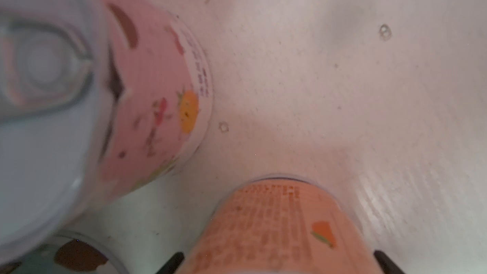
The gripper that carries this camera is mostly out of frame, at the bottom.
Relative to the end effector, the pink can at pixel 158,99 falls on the left.
